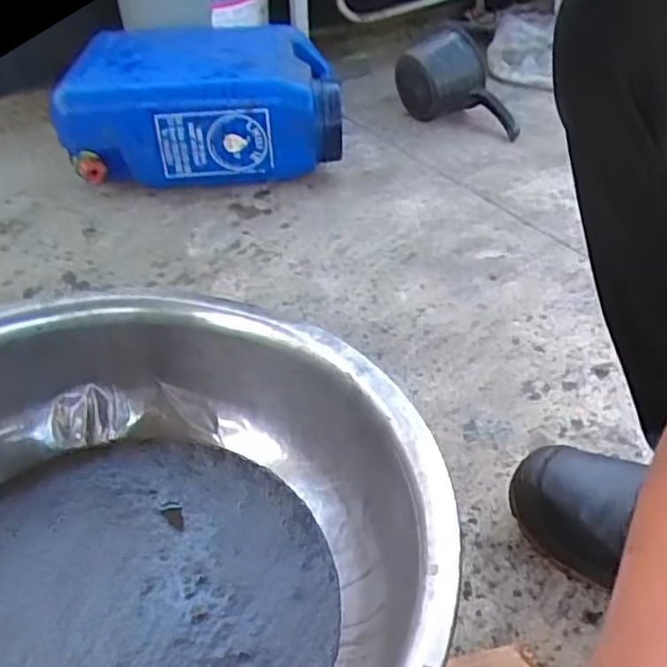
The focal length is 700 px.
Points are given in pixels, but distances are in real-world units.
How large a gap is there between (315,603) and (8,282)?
2.043ft

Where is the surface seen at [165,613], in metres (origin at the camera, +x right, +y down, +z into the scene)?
(-0.130, 0.217, 0.543)

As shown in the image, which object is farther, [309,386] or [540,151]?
[540,151]

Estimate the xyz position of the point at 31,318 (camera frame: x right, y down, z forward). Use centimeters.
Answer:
(-27.1, -1.4, 62.8)

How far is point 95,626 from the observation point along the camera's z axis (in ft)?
1.746

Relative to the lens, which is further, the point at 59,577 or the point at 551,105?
the point at 551,105

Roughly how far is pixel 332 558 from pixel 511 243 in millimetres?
549

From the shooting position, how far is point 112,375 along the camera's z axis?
2.184ft

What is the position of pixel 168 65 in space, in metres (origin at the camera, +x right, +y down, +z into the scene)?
(-0.245, -0.399, 1.042)

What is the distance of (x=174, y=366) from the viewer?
667 millimetres

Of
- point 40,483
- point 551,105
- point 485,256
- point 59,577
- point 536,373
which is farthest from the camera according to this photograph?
point 551,105

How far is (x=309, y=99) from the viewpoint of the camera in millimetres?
1030

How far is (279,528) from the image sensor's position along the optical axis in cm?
60.1

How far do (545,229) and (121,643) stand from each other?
2.470 ft

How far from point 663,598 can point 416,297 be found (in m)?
0.673

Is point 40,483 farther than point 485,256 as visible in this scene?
No

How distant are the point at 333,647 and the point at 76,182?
0.845m

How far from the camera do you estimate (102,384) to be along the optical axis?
666 mm

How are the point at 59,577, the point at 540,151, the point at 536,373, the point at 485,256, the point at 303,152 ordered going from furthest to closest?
the point at 540,151, the point at 303,152, the point at 485,256, the point at 536,373, the point at 59,577

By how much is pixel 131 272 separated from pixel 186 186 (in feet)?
0.682

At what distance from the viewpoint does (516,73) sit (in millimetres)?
1463

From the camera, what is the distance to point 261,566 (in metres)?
0.573

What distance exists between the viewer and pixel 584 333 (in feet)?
2.686
